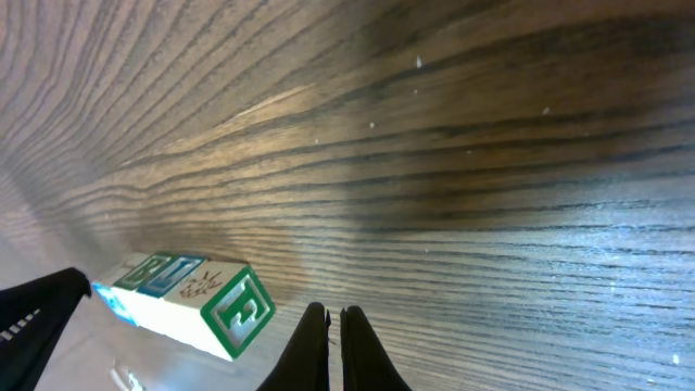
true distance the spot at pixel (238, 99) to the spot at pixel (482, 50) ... 7.2 centimeters
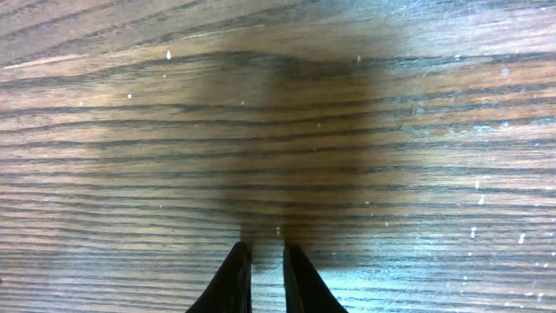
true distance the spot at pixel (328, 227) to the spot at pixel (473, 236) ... 4.3 centimeters
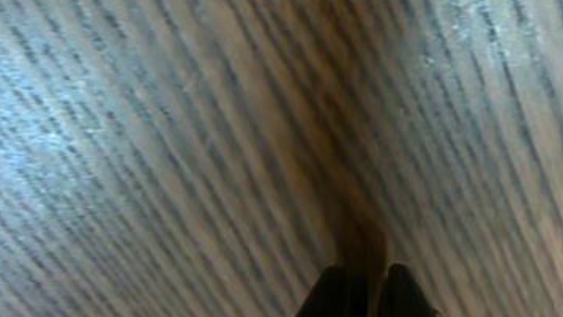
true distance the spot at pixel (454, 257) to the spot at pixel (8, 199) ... 8.3 centimeters
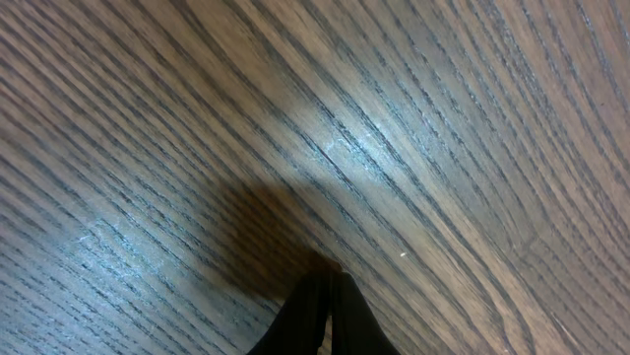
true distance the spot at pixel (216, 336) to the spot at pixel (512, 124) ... 10.9 centimeters
